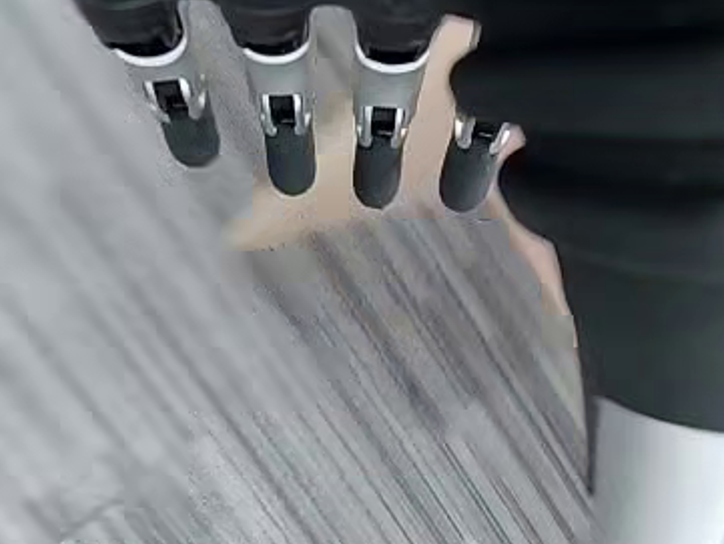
Operator: i need the depth for the point at (598, 13)
Robot: about 0.056 m
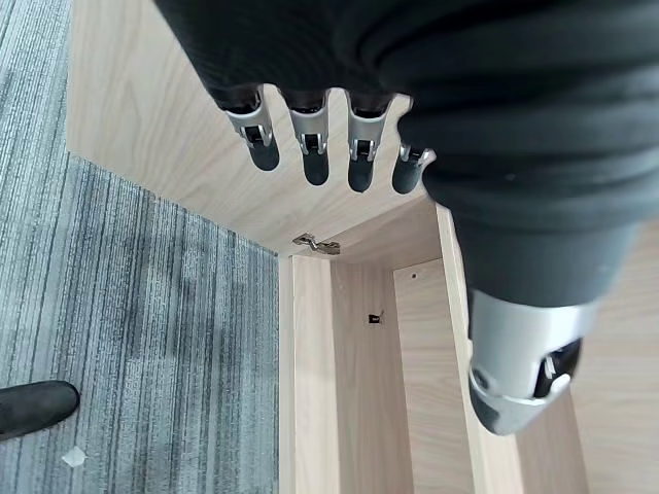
Operator: i need the depth for the point at (496, 409)
Robot: about 0.089 m
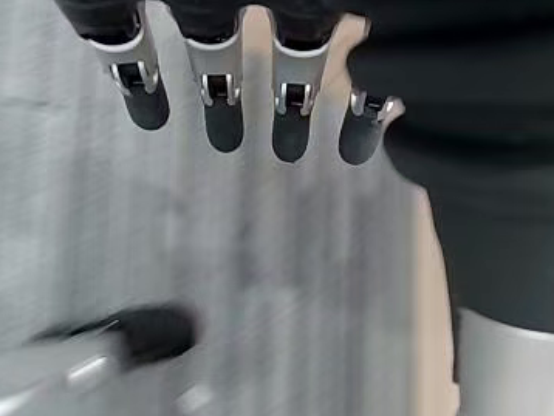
Operator: i need the depth for the point at (325, 412)
Robot: about 0.634 m
